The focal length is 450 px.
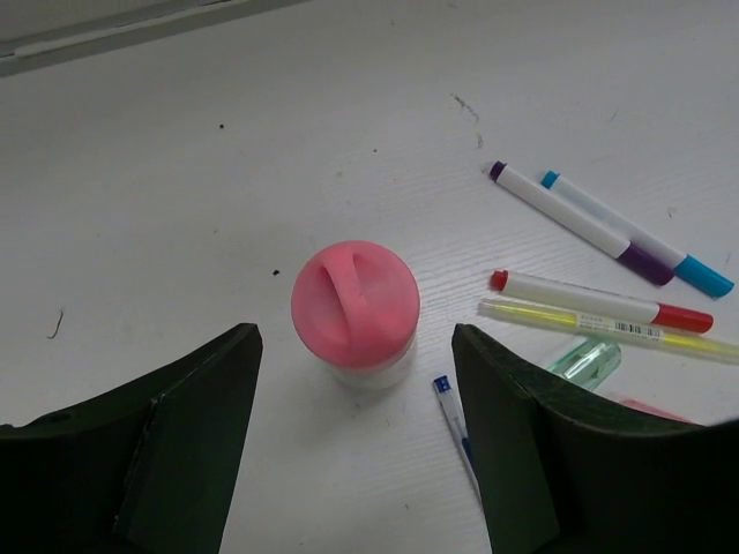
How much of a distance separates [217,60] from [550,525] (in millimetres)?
349

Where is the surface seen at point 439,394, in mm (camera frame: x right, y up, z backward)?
(37, -61, -251)

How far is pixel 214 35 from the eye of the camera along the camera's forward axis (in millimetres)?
328

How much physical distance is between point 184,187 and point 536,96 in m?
0.243

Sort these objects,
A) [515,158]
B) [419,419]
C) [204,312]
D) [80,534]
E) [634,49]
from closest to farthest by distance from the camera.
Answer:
[80,534] < [419,419] < [204,312] < [515,158] < [634,49]

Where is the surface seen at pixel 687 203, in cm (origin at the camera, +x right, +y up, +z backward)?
(19.6, 5.0, -27.9)

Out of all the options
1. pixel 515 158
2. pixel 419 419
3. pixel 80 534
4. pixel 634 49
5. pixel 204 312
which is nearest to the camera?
pixel 80 534

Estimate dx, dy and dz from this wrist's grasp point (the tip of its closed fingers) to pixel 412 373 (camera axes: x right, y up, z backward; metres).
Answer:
(0.029, -0.035, -0.107)

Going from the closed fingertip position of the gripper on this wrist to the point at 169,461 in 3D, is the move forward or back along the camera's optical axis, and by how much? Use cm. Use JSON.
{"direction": "back", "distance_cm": 6.6}

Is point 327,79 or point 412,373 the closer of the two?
point 412,373

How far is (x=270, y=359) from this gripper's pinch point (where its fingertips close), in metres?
0.127

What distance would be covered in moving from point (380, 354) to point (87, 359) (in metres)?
0.215

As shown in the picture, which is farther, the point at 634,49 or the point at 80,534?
the point at 634,49

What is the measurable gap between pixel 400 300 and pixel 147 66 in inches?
11.77

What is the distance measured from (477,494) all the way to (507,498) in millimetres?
164

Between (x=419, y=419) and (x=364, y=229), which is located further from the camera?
(x=364, y=229)

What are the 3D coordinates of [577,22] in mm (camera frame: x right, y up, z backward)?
(147, 187, -319)

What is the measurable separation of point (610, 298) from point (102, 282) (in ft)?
1.001

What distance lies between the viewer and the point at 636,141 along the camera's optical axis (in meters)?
0.291

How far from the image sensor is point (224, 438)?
0.371ft

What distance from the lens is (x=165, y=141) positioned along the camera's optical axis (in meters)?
0.305

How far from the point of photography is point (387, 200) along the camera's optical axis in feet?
0.939

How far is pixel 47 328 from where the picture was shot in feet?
0.892

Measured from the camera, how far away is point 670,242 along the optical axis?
0.272m

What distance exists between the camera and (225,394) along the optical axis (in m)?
0.114

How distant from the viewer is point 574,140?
293 millimetres

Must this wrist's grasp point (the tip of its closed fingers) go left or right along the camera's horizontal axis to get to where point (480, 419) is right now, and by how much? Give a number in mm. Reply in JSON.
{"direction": "right", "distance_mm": 33}
